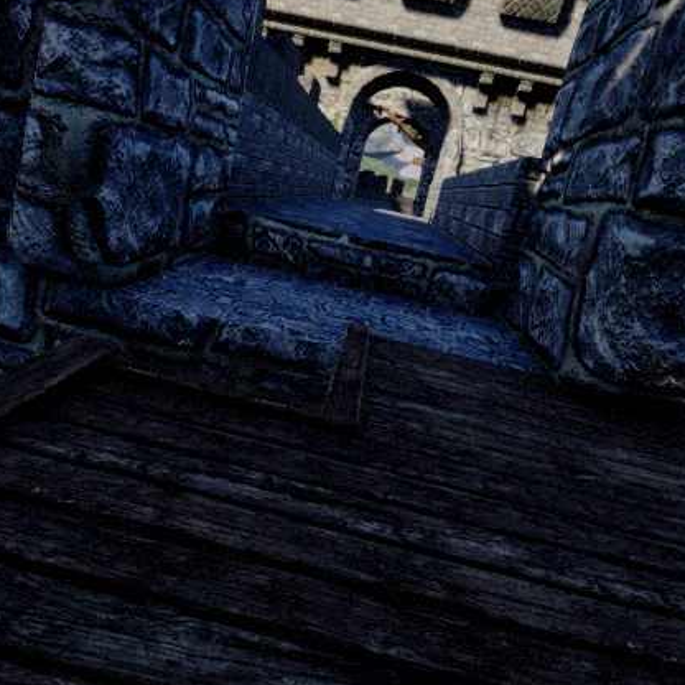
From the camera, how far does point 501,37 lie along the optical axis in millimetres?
12509

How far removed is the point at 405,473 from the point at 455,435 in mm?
453

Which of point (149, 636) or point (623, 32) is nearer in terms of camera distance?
point (149, 636)

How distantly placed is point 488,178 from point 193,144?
352 cm

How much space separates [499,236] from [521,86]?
10.4m

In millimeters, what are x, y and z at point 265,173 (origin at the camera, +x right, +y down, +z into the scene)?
(-971, -2146, 6433)

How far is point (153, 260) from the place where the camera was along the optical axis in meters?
3.70

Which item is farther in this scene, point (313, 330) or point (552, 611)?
point (313, 330)

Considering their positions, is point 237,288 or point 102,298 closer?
point 102,298

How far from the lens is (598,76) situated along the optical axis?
11.8ft

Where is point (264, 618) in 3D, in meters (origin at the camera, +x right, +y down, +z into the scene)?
(-0.17, 0.57, 1.17)

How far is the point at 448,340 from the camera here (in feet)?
12.7

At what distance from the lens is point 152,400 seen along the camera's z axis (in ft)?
6.41

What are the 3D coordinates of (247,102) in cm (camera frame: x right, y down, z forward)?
(-94, -238, 498)

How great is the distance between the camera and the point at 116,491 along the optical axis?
144 cm

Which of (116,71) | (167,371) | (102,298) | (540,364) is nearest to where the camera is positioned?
(167,371)

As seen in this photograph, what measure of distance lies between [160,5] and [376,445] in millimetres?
2710

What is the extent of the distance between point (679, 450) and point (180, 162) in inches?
138

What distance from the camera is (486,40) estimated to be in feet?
41.2

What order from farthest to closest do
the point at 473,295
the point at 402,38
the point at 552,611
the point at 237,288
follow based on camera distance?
the point at 402,38 → the point at 473,295 → the point at 237,288 → the point at 552,611

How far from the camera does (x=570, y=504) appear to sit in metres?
1.92

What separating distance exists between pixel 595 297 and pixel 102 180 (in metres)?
2.83

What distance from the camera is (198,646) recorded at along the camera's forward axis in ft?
3.52
